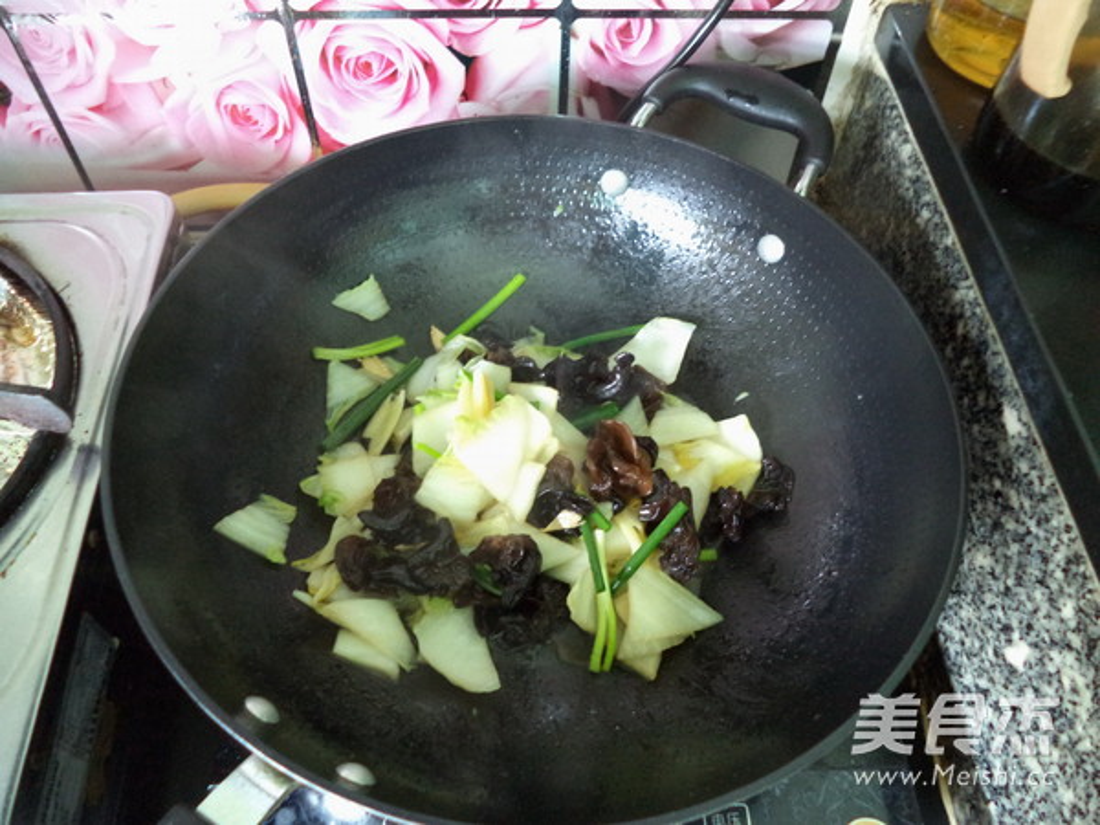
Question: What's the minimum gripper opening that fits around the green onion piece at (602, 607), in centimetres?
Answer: 0.7 cm

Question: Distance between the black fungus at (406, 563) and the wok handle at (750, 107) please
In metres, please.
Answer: 0.242 m

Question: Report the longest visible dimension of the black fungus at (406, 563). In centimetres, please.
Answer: 5.3 cm

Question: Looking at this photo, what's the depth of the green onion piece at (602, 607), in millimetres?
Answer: 468 mm

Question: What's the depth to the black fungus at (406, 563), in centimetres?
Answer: 47.0 cm

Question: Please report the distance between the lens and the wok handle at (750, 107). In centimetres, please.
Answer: 50.7 cm

